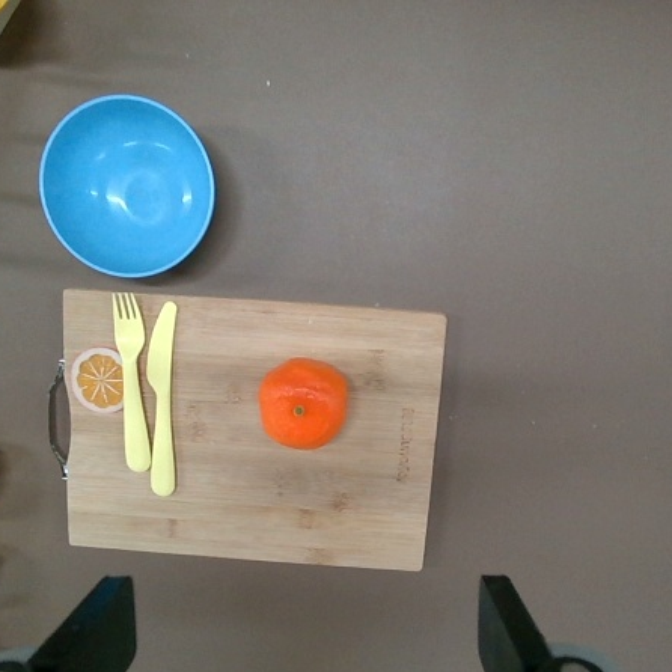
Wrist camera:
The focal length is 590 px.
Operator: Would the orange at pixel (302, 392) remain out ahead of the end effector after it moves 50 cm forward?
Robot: no
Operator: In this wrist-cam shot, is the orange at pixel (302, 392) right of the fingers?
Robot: no
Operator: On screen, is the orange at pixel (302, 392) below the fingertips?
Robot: no
